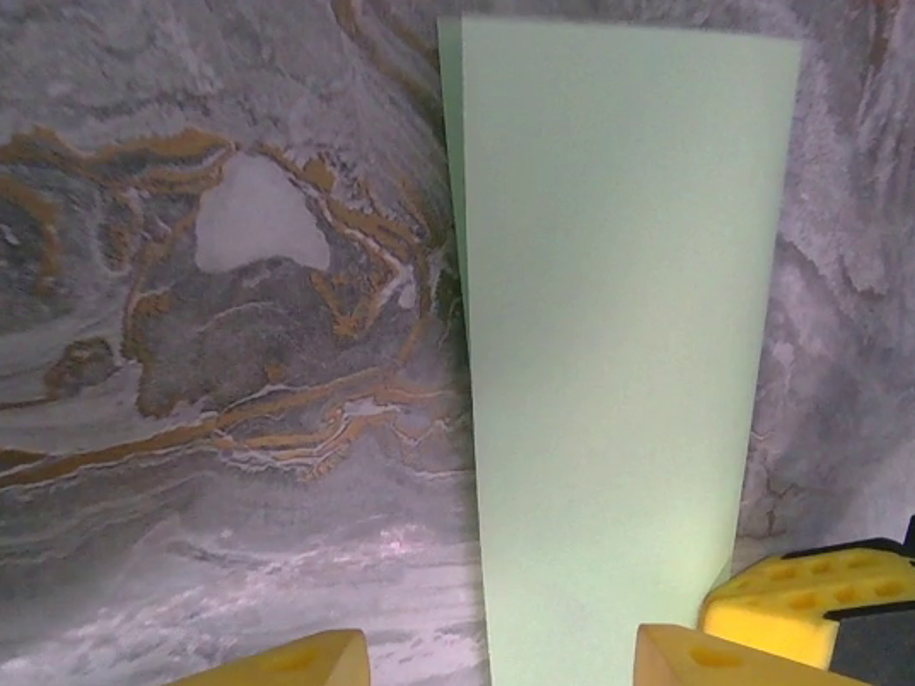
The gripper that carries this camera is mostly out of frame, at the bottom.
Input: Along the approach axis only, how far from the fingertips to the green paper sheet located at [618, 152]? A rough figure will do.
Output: approximately 3 inches
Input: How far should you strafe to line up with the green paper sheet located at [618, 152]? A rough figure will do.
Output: right by 1 inch
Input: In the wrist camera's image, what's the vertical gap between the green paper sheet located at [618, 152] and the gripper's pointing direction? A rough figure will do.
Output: up by 2 inches
